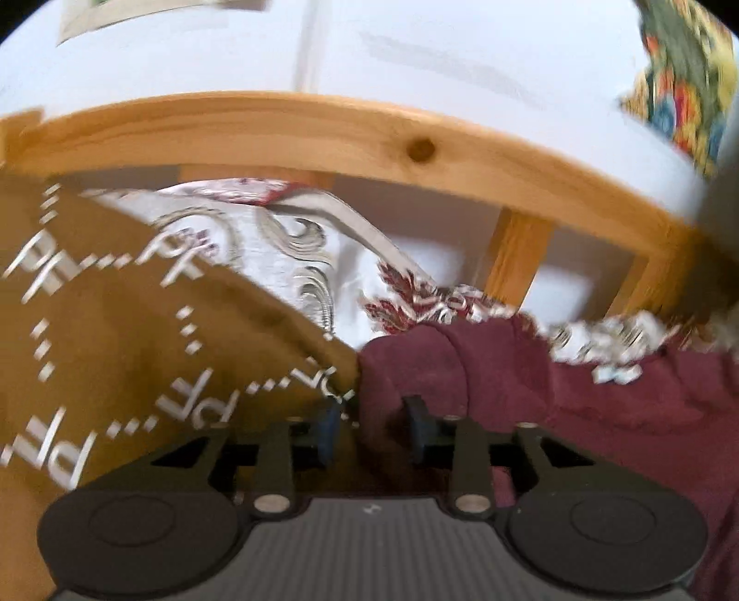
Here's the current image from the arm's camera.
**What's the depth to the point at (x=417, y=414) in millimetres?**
About 111 mm

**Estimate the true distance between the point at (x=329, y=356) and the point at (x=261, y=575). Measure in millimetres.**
About 141 mm

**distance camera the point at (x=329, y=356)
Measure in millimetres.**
About 179 mm

